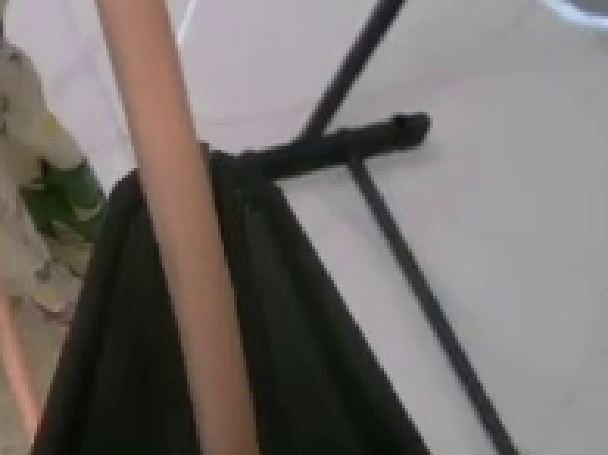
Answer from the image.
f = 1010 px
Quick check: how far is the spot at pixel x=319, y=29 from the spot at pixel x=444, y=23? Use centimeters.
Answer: around 21 centimeters
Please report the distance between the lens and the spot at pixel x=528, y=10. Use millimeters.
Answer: around 1637 millimeters
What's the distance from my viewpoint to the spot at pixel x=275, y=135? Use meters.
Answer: around 1.36 meters
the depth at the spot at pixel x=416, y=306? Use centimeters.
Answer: around 131 centimeters
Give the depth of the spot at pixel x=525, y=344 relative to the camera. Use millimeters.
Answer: around 1341 millimeters
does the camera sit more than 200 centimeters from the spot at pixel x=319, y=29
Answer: nope
